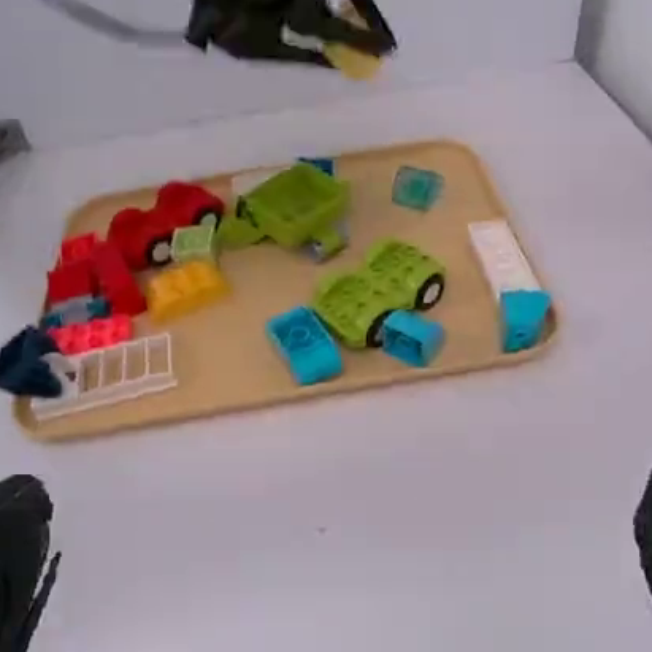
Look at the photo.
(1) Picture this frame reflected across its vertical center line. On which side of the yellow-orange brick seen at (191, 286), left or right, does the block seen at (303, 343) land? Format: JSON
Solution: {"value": "left"}
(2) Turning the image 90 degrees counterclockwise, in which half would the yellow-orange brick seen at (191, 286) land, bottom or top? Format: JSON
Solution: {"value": "bottom"}
